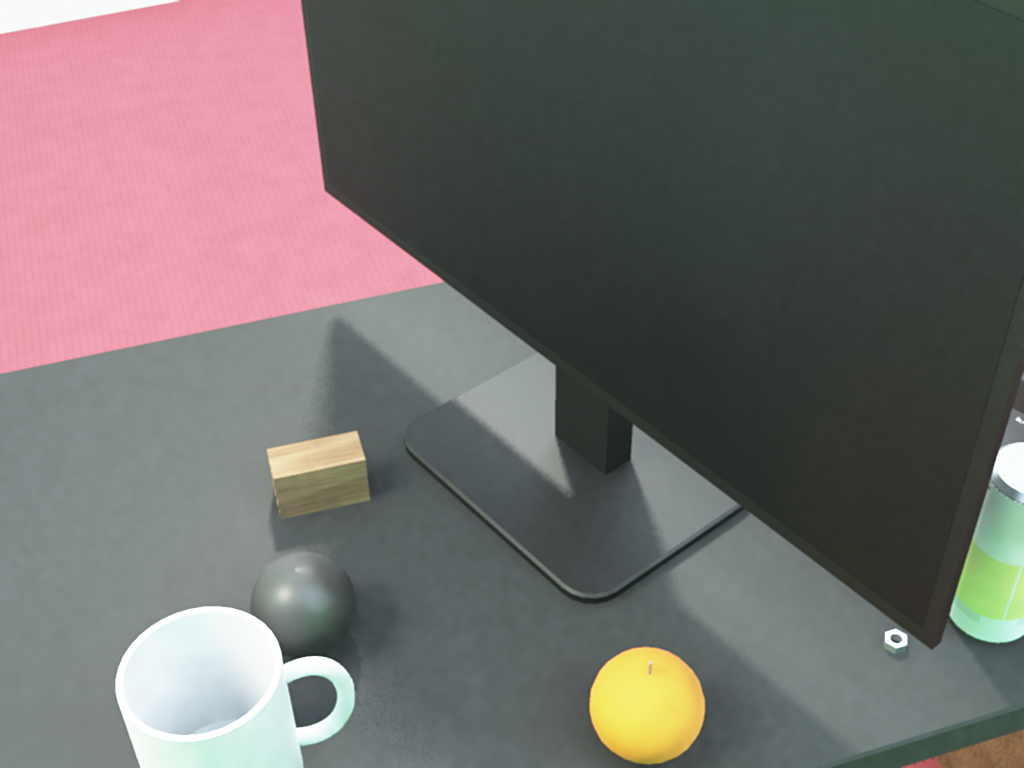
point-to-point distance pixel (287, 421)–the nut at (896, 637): 18.4 inches
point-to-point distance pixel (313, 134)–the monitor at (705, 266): 93.0 inches
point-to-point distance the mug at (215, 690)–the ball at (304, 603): 2.9 inches
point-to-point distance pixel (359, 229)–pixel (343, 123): 67.8 inches
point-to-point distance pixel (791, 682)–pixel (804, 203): 12.9 inches
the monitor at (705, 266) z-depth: 30.6 inches
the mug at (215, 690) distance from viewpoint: 32.5 inches
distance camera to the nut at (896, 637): 34.9 inches
